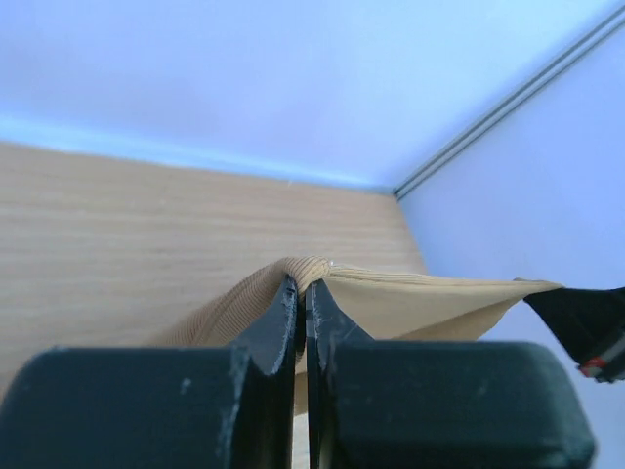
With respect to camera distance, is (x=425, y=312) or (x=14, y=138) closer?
(x=425, y=312)

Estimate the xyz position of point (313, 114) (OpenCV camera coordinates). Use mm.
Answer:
(1, -218, 685)

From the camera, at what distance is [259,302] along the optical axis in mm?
155

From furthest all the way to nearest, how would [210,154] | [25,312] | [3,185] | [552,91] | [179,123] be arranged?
[552,91]
[210,154]
[179,123]
[3,185]
[25,312]

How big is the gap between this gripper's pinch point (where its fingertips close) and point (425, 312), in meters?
0.12

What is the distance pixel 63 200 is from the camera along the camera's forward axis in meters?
0.50

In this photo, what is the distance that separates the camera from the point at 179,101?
57.3cm

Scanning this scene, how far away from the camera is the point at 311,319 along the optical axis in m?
0.10

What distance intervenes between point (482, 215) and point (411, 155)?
21.2cm

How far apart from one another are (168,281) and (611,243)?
75.0 cm

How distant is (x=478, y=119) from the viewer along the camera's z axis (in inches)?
33.23

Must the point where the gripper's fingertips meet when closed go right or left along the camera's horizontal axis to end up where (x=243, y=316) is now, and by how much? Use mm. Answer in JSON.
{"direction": "left", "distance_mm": 26}

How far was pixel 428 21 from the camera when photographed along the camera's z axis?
57.4cm

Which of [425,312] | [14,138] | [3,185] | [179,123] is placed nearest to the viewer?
[425,312]

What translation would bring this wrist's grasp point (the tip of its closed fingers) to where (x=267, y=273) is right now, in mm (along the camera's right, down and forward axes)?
(-15, -3, 6)

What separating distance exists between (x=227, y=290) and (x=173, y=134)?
0.27 meters

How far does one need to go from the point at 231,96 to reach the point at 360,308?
1.615ft

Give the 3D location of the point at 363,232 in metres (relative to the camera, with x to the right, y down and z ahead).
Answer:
(0.109, -0.010, 0.834)

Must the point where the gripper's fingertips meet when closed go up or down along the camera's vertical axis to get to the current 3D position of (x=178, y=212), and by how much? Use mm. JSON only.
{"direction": "up", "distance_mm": 55}

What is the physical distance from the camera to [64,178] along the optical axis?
51.4cm

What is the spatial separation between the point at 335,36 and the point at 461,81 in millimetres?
296

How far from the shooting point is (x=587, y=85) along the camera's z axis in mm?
710

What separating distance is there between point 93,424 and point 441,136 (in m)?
0.92

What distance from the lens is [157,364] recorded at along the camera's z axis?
3.3cm

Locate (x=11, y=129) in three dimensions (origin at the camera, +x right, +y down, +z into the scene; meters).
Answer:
(-0.403, -0.143, 0.505)

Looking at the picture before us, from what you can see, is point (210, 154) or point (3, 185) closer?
point (3, 185)

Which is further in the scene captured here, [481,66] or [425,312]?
[481,66]
